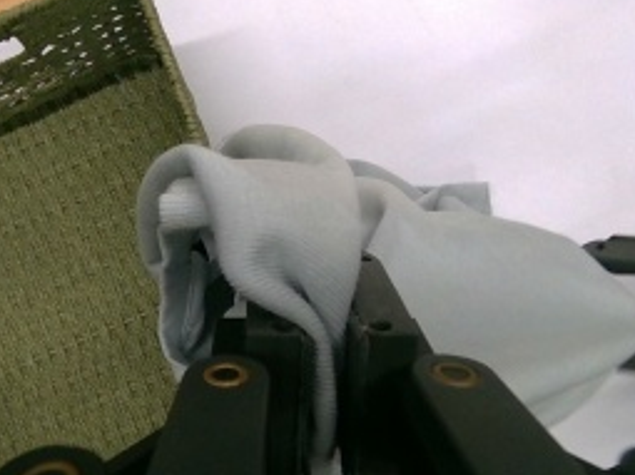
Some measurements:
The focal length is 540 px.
Q: At what distance from the camera does the spot at (327,431) appear?
A: 8.7cm.
Q: depth from camera for the spot at (389,1)
A: 44.0cm.
Q: What's the camera depth reading for the spot at (581,103)?
A: 45.0cm.
Q: Of the spot at (466,322) and the spot at (459,386), which lies nearer to the camera?
A: The spot at (459,386).
Q: How far into the scene is the spot at (484,73), counting from the camera?
A: 44.3cm.
Q: In this photo, does the spot at (581,53) lie less than 90cm from the point the shot was taken from? Yes or no?
A: Yes.
